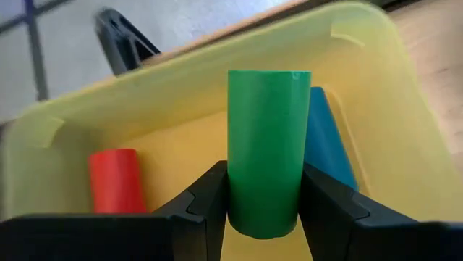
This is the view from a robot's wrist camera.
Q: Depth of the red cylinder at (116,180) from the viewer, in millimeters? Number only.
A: 149
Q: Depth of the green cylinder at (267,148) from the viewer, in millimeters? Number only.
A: 77
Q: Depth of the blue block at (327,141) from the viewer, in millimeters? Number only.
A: 126
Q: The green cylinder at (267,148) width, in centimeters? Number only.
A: 2.7
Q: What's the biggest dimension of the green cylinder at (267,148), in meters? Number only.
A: 0.059
